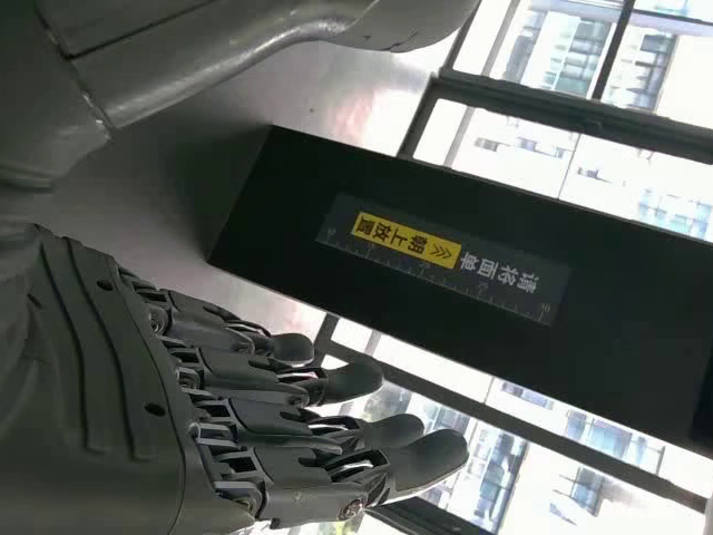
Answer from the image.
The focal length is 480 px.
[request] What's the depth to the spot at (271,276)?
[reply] ~41.5 cm
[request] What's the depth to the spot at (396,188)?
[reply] ~40.8 cm
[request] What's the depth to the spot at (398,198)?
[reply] ~40.5 cm
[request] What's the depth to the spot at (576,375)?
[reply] ~34.1 cm
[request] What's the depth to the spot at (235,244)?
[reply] ~42.9 cm
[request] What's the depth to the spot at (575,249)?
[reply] ~36.3 cm
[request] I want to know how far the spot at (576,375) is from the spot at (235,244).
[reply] ~29.7 cm
